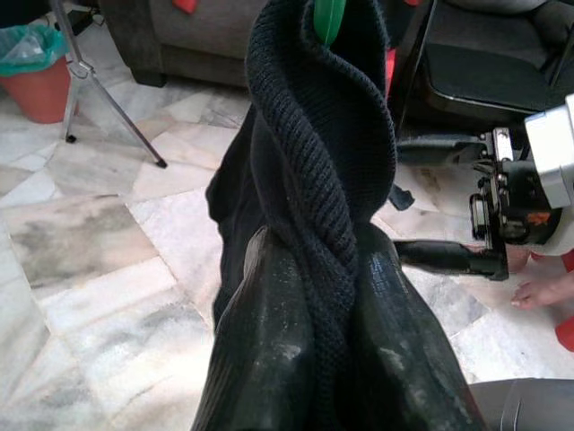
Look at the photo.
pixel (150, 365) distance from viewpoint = 83.2 cm
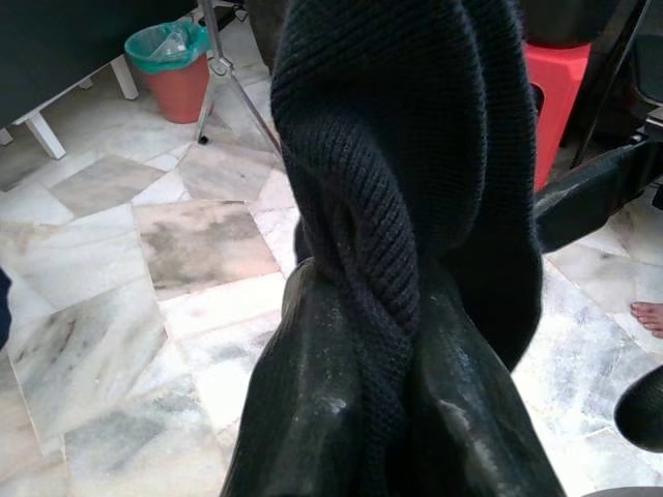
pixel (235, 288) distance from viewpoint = 104.7 cm
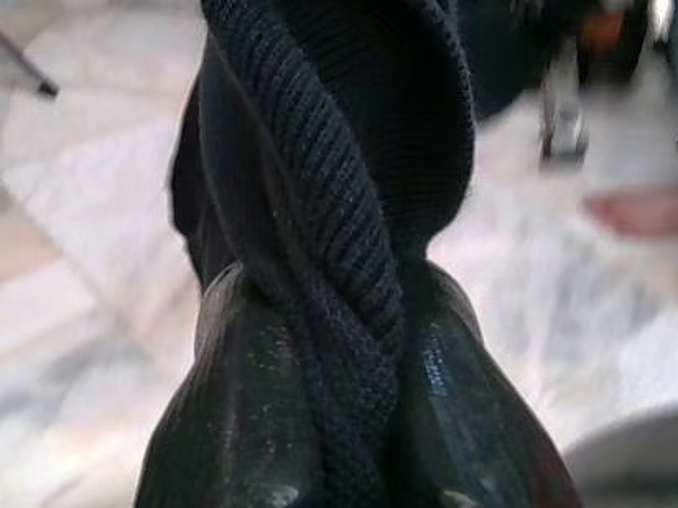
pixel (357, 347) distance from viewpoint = 6.1 cm
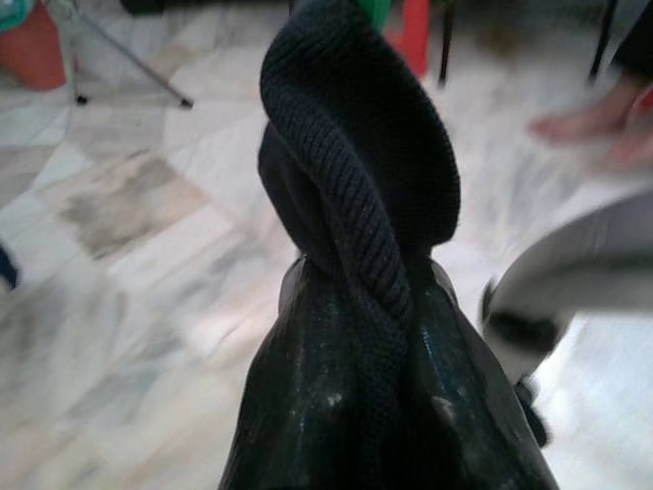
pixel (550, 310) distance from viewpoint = 41.8 cm
